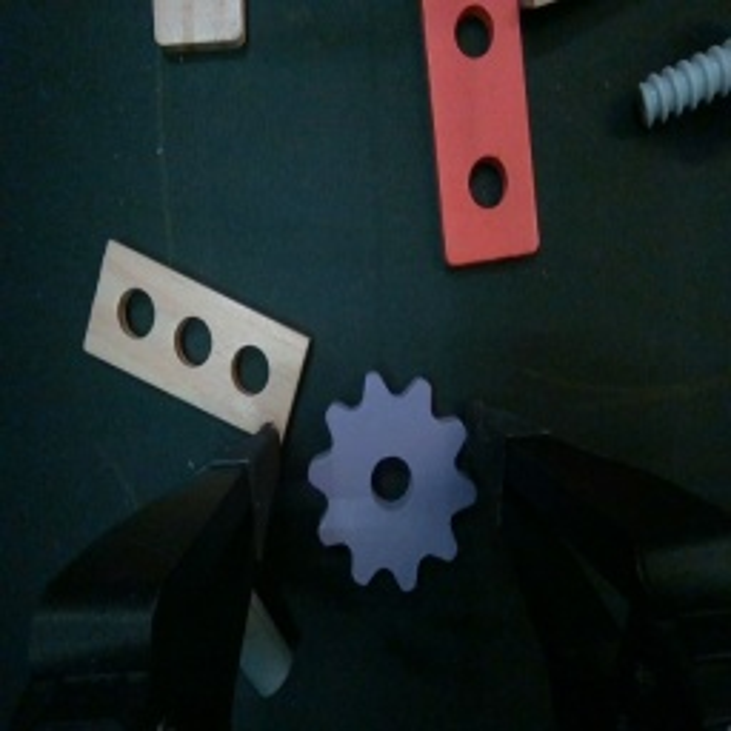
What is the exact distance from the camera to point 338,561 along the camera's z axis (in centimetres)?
12.6

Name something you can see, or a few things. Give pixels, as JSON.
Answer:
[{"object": "pale blue screw", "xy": [689, 92]}, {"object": "purple gear", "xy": [392, 484]}, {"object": "black worktop", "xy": [172, 172]}, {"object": "red two-hole strip", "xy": [484, 129]}]

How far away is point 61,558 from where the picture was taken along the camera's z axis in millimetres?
127

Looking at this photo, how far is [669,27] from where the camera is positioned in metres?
0.117
